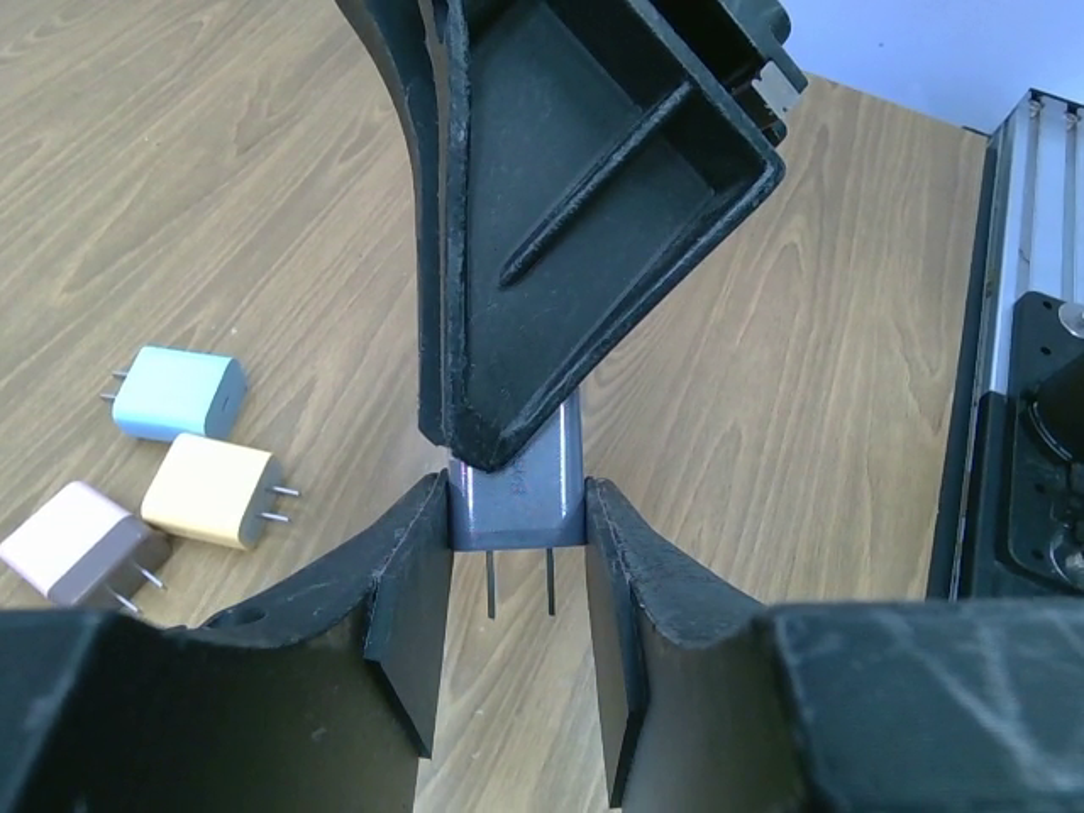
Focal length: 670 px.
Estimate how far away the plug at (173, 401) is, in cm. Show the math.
Actual span ≈ 4.3 cm
Edges: (168, 440), (180, 349)
Span in pixels = √((180 - 168)² + (440 - 349)²) = 92 px
Distance from the camera = focal length · actual span / span in pixels = 670 · 4.3 / 92 = 31.3 cm
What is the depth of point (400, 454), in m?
0.326
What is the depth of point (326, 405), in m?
0.335
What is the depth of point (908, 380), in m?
0.384
